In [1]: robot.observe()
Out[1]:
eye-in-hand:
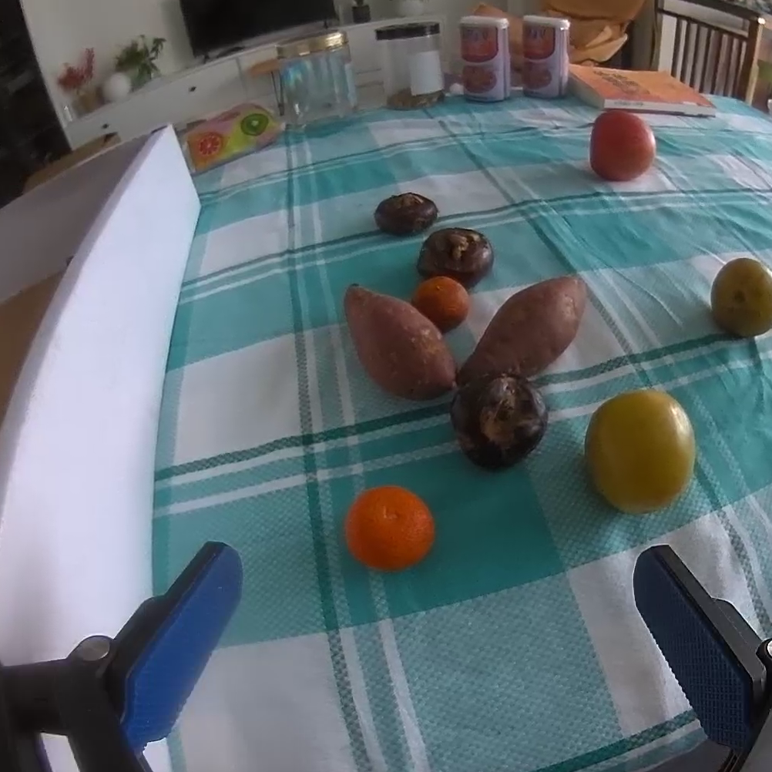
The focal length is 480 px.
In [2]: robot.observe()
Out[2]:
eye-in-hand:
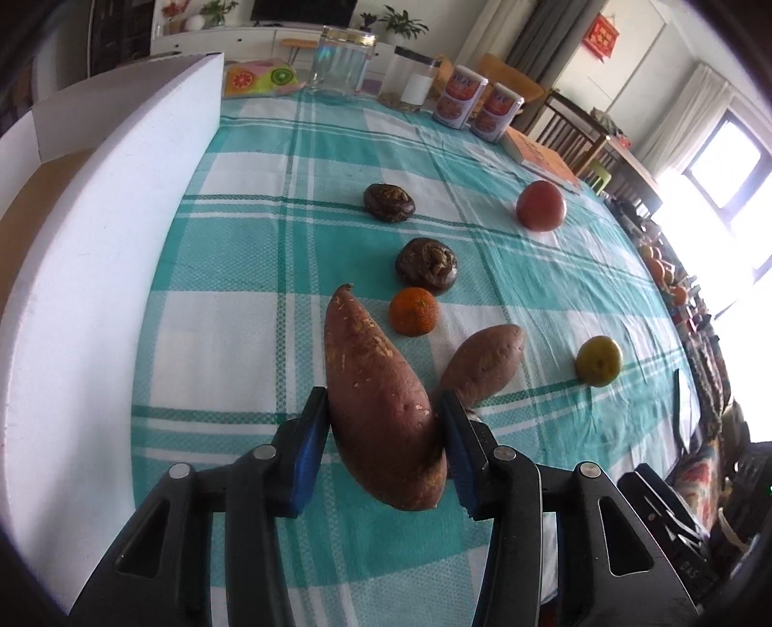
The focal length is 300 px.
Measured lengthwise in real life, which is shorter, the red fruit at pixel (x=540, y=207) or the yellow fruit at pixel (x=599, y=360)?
The yellow fruit
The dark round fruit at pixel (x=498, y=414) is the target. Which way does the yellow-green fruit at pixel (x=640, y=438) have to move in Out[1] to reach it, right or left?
Left
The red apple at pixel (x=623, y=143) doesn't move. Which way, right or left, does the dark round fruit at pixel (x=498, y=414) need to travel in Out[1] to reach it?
Right
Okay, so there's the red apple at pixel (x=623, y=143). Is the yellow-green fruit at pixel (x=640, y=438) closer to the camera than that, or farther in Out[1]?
Closer
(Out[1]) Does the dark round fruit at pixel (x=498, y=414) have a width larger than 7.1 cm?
No
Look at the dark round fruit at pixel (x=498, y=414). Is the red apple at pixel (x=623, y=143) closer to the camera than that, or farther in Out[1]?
Farther
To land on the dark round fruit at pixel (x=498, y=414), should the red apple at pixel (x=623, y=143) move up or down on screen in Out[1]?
Down
